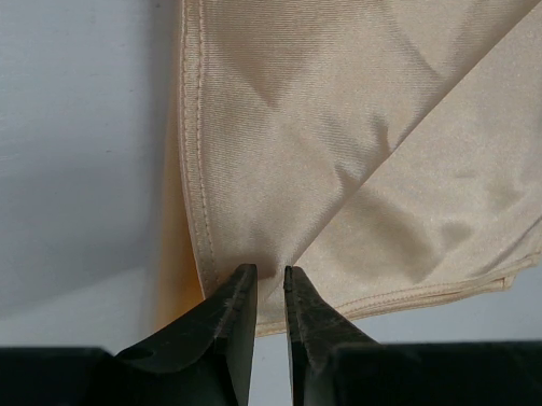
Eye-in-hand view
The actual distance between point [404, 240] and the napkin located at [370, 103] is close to 7.5 centimetres.
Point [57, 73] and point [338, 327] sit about 10.2 centimetres from each other.
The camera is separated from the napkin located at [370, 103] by 16.3 centimetres.
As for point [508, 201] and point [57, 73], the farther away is point [508, 201].
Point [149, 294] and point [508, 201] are 19.4 centimetres apart.
